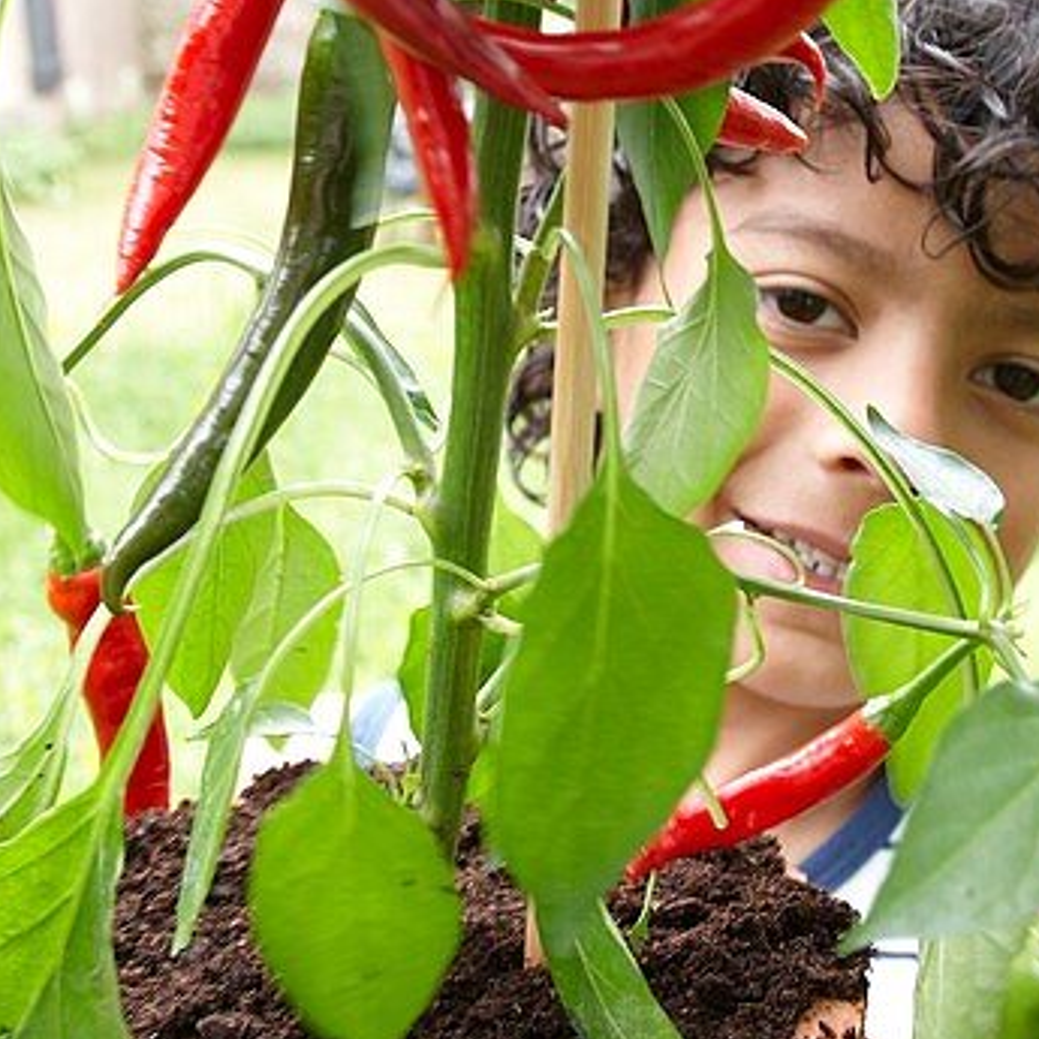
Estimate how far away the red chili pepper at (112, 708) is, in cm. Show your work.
Edges: (80, 570), (159, 814)
Actual size: about 6.8 cm
Size in the image = sqrt((159 - 80)^2 + (814 - 570)^2) = 256 px
Focal length: about 2330 px
Depth = focal length * actual size / size in the image = 2330 * 6.8 / 256 = 61.9 cm
